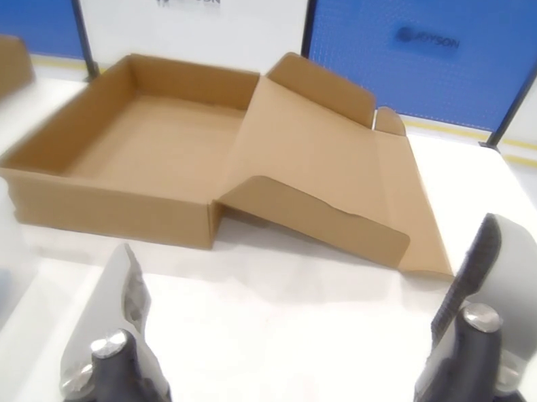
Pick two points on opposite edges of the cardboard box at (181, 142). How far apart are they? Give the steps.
Real span ≈ 49.0 cm
Opposite edges: (42, 127), (417, 170)
Apparent span = √((417 - 42)² + (170 - 127)²) = 377 px
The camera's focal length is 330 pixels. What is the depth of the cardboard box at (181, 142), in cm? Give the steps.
Distance from the camera = focal length × real span / apparent span = 330 × 49.0 / 377 = 42.9 cm
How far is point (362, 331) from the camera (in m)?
0.303
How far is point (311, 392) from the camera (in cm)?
26.0
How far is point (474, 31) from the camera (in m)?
1.981
